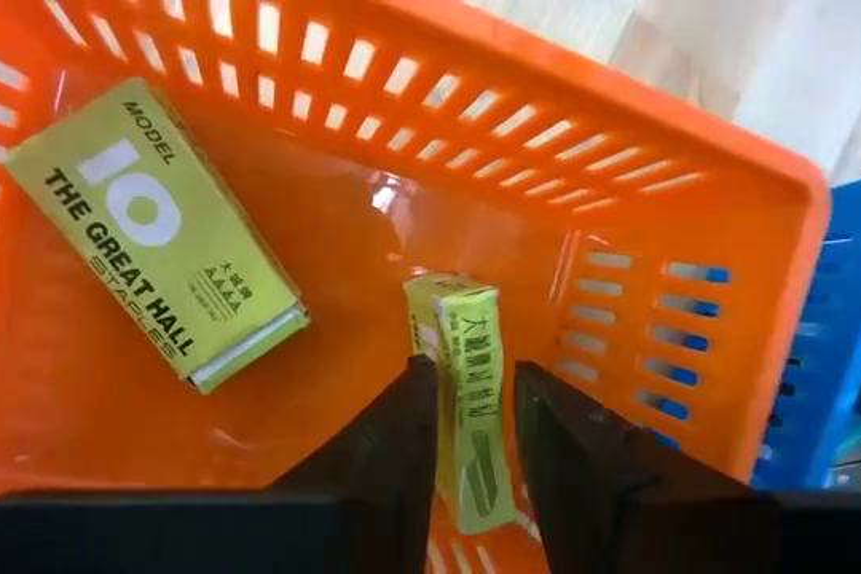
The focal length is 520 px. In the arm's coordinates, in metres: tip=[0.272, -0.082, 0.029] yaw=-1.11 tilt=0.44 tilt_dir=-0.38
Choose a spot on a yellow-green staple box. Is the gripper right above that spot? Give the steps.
Yellow-green staple box: pixel (466, 401)
Spot straight below the gripper: (477, 381)
Offset right in the picture ≈ -0.006 m
Offset up in the picture ≈ -0.001 m
Picture right, in the arm's axes = (cos(yaw), sin(yaw)) = (cos(-1.11), sin(-1.11)) = (0.445, -0.896)
Picture up, in the arm's axes = (-sin(yaw), cos(yaw)) = (0.896, 0.445)
Move = offset right × picture right + offset up × picture up = -0.006 × (0.445, -0.896) + (-0.001) × (0.896, 0.445) = (-0.004, 0.005) m
New position = tip + move = (0.272, -0.082) + (-0.004, 0.005) = (0.268, -0.077) m
Distance to move = √((-0.004)² + 0.005²) = 0.006 m
Lined up (within 0.02 m)? 0.006 < 0.02, so yes
